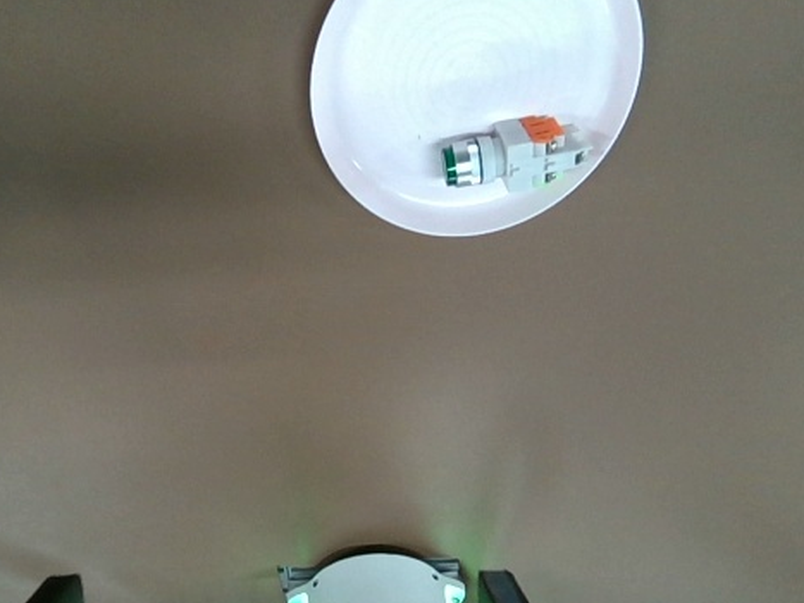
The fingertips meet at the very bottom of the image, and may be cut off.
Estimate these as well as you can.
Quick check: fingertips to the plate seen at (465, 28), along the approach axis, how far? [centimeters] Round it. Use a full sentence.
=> The remaining forward travel before the fingers are even with the plate seen at (465, 28) is 23 cm.
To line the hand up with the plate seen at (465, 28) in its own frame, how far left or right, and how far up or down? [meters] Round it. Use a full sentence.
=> Aligning the claw with the plate seen at (465, 28) in the tool frame takes 0.09 m right and 0.21 m up.
